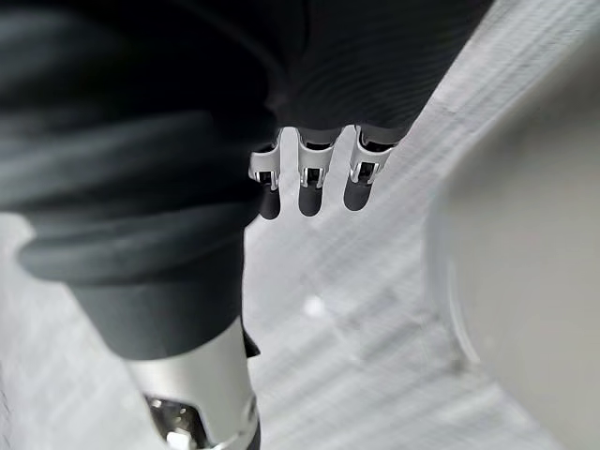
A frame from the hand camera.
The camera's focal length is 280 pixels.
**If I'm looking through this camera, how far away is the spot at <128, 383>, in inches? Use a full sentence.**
The spot at <128, 383> is at a depth of 43.0 in.

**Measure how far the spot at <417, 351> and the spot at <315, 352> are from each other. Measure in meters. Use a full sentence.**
As the crow flies, the spot at <417, 351> to the spot at <315, 352> is 0.218 m.

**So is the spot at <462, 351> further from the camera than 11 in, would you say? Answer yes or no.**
Yes

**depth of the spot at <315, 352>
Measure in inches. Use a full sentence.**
The spot at <315, 352> sits 25.0 in from the camera.

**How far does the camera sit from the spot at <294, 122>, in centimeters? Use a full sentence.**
The range from the camera to the spot at <294, 122> is 8.6 cm.

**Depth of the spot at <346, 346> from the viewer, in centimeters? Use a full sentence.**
Relative to the camera, the spot at <346, 346> sits at a depth of 59.4 cm.

